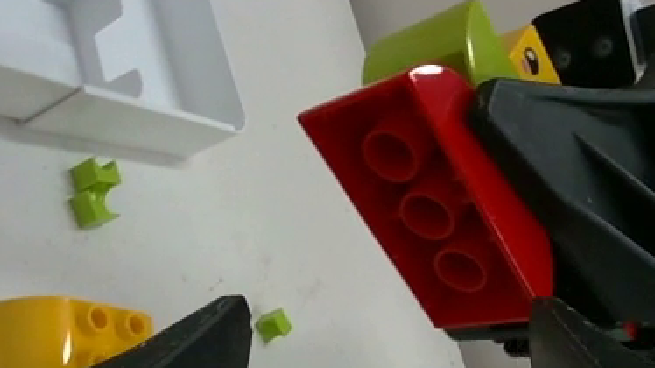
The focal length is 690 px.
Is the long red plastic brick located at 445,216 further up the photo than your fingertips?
yes
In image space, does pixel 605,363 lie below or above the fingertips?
below
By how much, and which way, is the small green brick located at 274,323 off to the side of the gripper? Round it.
4 in left
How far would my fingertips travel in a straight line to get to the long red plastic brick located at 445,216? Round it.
1 in
